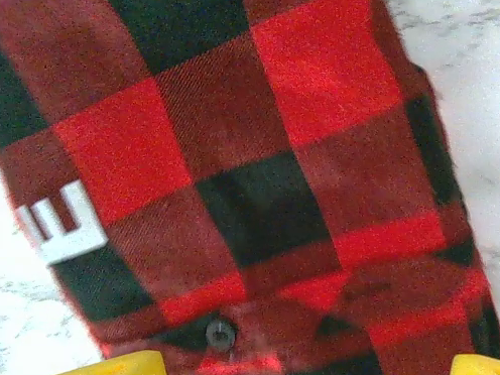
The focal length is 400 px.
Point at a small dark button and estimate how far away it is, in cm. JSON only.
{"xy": [220, 333], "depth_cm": 15.9}
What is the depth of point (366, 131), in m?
0.13
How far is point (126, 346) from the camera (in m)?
0.17
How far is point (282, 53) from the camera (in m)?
0.12
